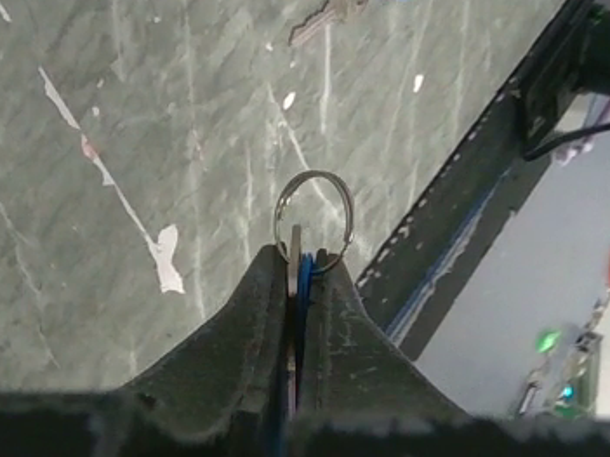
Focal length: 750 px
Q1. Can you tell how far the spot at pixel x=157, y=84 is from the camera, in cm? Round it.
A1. 26 cm or so.

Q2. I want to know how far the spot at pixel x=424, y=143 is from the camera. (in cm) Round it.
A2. Depth: 42 cm.

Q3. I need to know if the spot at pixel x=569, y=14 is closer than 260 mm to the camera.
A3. No.

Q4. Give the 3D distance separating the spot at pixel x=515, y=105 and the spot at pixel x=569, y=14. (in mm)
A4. Somewhere around 88 mm.

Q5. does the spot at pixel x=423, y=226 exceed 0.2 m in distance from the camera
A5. Yes.

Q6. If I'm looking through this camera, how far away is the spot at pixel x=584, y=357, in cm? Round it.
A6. The depth is 92 cm.

